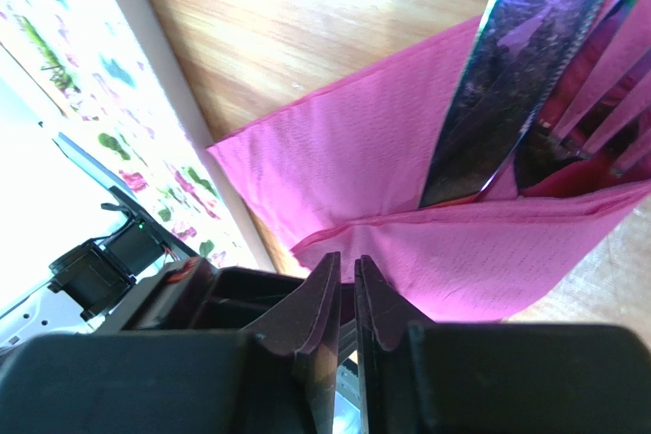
Locate any utensils with one point. Answer: column 511, row 91
With respect to the gripper, is the fork at column 551, row 149 located on the left or on the right? Answer: From the hand's current position, the fork at column 551, row 149 is to the right.
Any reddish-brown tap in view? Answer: Nope.
